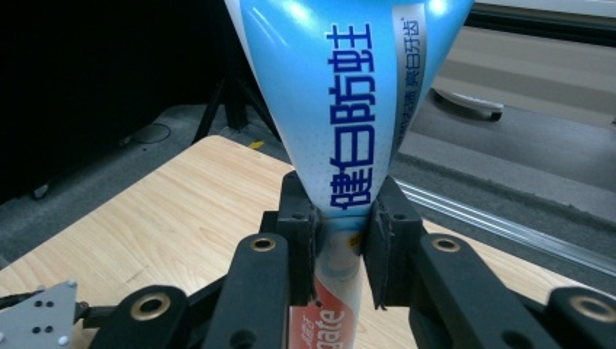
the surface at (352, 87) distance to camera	68 millimeters.
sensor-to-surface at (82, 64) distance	1163 millimeters.
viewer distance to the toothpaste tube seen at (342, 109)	70 millimeters.
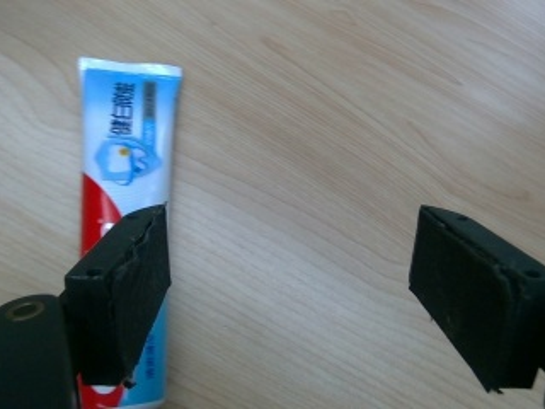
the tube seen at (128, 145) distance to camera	187 millimeters.
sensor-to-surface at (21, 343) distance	56 millimeters.
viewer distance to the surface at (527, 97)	293 millimeters.
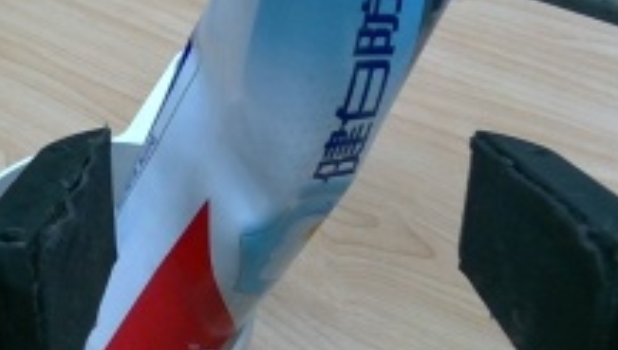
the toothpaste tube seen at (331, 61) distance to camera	73 millimeters.
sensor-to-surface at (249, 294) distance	95 millimeters.
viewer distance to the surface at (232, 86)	78 millimeters.
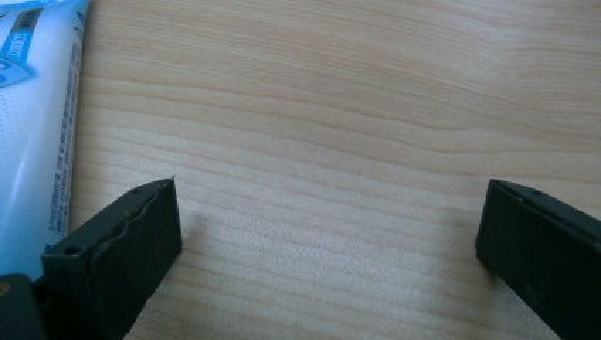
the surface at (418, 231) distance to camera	100 millimeters.
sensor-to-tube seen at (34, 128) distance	94 millimeters.
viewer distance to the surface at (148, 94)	125 millimeters.
